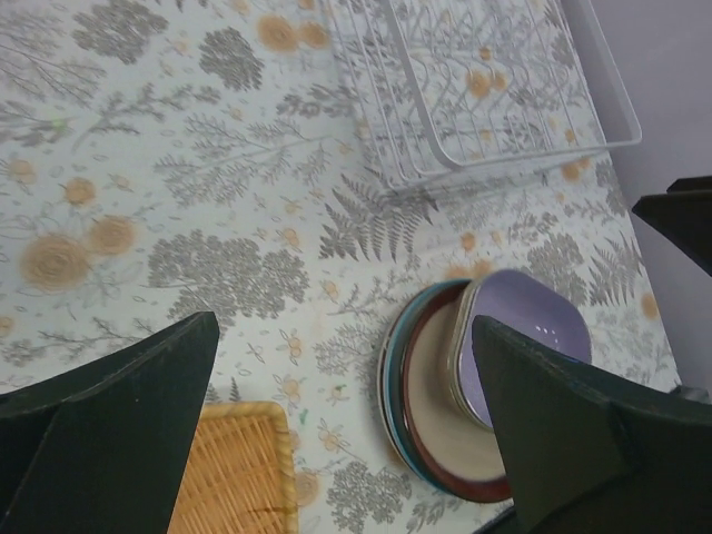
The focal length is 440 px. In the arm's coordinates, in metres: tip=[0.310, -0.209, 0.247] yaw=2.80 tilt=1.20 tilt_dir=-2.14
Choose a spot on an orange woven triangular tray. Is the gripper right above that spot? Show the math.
Orange woven triangular tray: pixel (238, 477)
Going straight down, the gripper lands at: (205, 358)
Error right in the picture ≈ 0.026 m
Error up in the picture ≈ -0.084 m
Picture right, in the arm's axes = (cos(yaw), sin(yaw)) = (cos(2.80), sin(2.80)) = (-0.942, 0.335)
Picture up, in the arm's axes = (-sin(yaw), cos(yaw)) = (-0.335, -0.942)
Move = error right * picture right + error up * picture up = 0.026 * (-0.942, 0.335) + (-0.084) * (-0.335, -0.942) = (0.004, 0.088) m
Goal = tip + move = (0.310, -0.209) + (0.004, 0.088) = (0.314, -0.121) m
Length of the move = sqrt(0.004^2 + 0.088^2) = 0.088 m
Lined up (within 0.02 m)? 0.088 >= 0.02, so no
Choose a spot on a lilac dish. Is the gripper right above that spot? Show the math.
Lilac dish: pixel (510, 295)
Going straight down, the gripper lands at: (205, 358)
Error right in the picture ≈ 0.264 m
Error up in the picture ≈ 0.064 m
Picture right, in the arm's axes = (cos(yaw), sin(yaw)) = (cos(2.80), sin(2.80)) = (-0.942, 0.335)
Picture up, in the arm's axes = (-sin(yaw), cos(yaw)) = (-0.335, -0.942)
Move = error right * picture right + error up * picture up = 0.264 * (-0.942, 0.335) + 0.064 * (-0.335, -0.942) = (-0.270, 0.028) m
Goal = tip + move = (0.310, -0.209) + (-0.270, 0.028) = (0.040, -0.181) m
Length of the move = sqrt((-0.270)^2 + 0.028^2) = 0.271 m
Lined up (within 0.02 m)? 0.271 >= 0.02, so no
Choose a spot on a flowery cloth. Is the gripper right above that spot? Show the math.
Flowery cloth: pixel (184, 175)
Going straight down, the gripper lands at: (205, 358)
Error right in the picture ≈ -0.031 m
Error up in the picture ≈ 0.146 m
Picture right, in the arm's axes = (cos(yaw), sin(yaw)) = (cos(2.80), sin(2.80)) = (-0.942, 0.335)
Picture up, in the arm's axes = (-sin(yaw), cos(yaw)) = (-0.335, -0.942)
Move = error right * picture right + error up * picture up = -0.031 * (-0.942, 0.335) + 0.146 * (-0.335, -0.942) = (-0.020, -0.148) m
Goal = tip + move = (0.310, -0.209) + (-0.020, -0.148) = (0.290, -0.357) m
Length of the move = sqrt((-0.020)^2 + (-0.148)^2) = 0.149 m
Lined up (within 0.02 m)? 0.149 >= 0.02, so no
